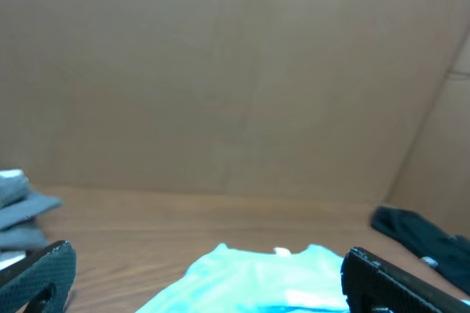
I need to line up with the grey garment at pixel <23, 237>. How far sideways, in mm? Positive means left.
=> +235
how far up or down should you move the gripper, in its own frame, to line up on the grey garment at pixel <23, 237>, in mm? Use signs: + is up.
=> -173
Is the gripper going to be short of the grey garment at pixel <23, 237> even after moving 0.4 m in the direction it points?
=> No.
